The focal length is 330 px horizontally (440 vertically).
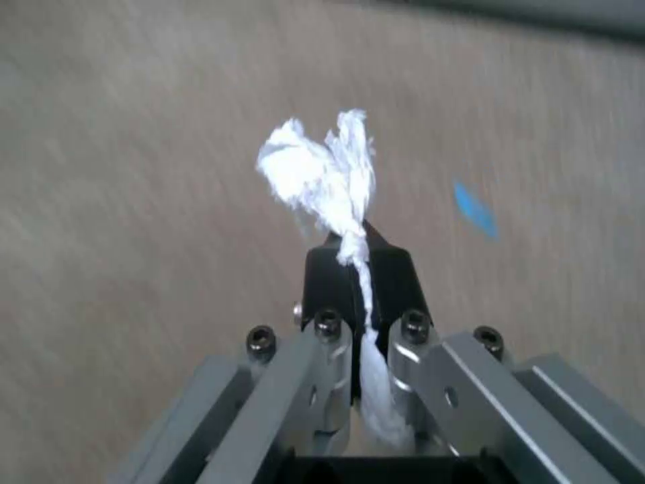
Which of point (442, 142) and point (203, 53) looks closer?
point (442, 142)

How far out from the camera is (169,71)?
1.202ft

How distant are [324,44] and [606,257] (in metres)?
0.335

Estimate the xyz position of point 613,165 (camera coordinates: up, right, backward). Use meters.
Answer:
(0.055, 0.286, -0.316)

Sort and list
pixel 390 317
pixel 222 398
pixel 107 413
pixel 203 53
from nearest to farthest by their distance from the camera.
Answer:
pixel 222 398
pixel 390 317
pixel 107 413
pixel 203 53

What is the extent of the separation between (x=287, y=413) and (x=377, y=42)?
1.373ft

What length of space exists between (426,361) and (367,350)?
0.066ft

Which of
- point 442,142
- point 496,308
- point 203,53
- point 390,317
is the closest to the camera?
point 390,317

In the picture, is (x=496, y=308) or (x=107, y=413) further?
(x=496, y=308)

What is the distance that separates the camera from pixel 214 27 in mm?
417

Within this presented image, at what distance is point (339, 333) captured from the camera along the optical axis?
0.300 feet

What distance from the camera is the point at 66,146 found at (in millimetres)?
301

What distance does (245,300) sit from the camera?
0.234 metres

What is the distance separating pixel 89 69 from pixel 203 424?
416 millimetres

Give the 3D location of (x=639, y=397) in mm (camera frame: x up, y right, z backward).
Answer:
(-76, 205, -208)

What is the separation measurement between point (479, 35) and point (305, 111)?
272 mm

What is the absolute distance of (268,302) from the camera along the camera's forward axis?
234 millimetres

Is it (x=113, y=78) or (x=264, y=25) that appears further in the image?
(x=264, y=25)

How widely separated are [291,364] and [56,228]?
274mm

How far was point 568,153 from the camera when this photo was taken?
32.3 centimetres

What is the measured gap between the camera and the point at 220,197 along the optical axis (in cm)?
27.9

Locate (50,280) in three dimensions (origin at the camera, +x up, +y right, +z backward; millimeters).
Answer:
(-22, -199, -235)

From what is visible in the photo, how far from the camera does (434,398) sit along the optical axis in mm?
82
